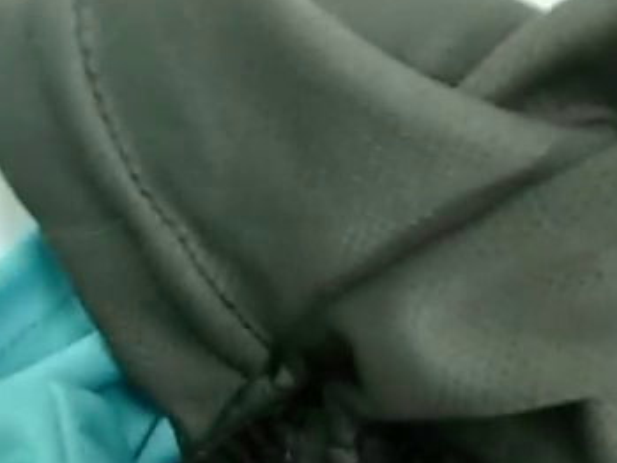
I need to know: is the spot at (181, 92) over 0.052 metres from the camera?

yes

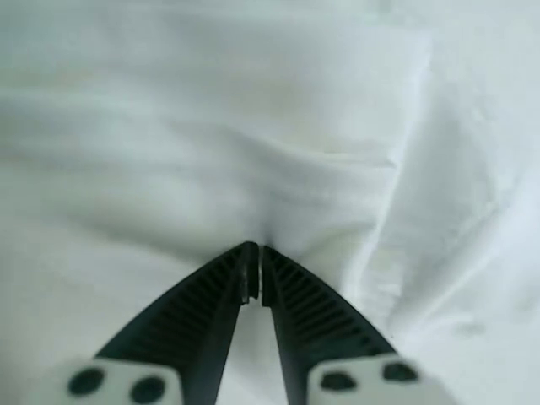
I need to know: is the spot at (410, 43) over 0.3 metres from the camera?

no

